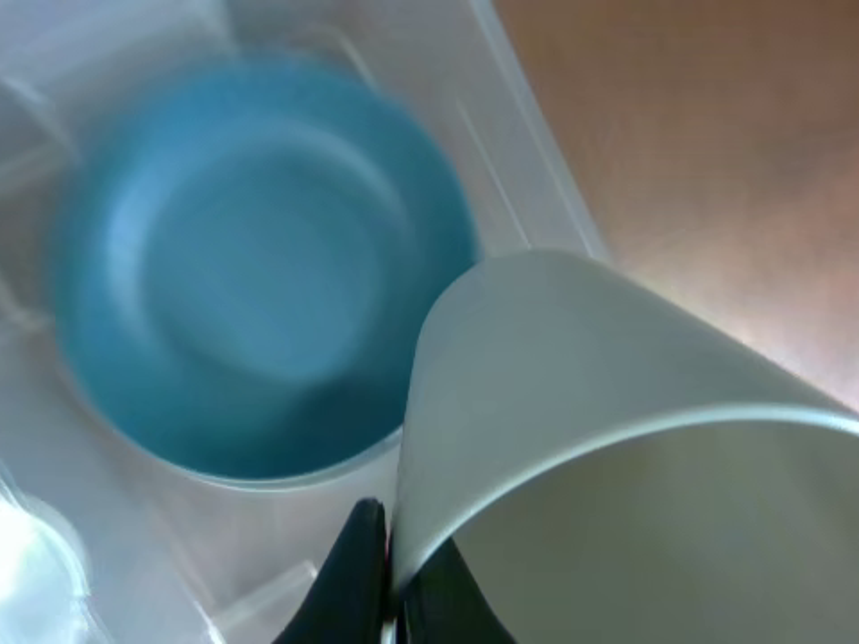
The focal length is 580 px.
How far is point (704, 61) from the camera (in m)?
0.407
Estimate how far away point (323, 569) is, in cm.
7.0
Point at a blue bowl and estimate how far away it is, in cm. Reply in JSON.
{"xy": [265, 235], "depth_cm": 32.1}
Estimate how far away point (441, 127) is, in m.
0.368
